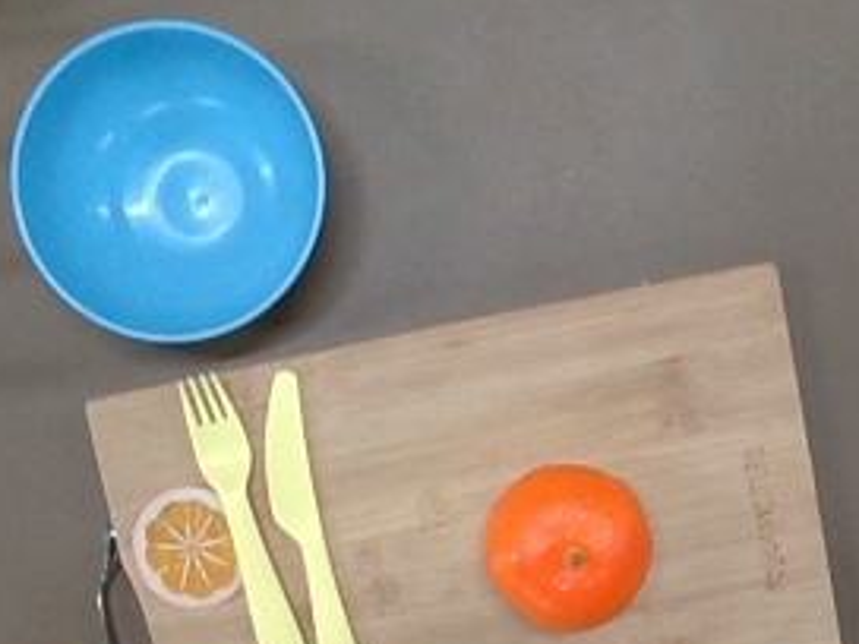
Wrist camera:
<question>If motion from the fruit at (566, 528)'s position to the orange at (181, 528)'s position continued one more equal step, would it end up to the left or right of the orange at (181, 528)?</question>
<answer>left</answer>
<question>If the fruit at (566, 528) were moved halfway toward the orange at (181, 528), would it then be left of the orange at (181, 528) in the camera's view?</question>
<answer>no</answer>
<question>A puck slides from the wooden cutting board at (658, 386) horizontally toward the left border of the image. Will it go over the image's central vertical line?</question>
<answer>yes</answer>
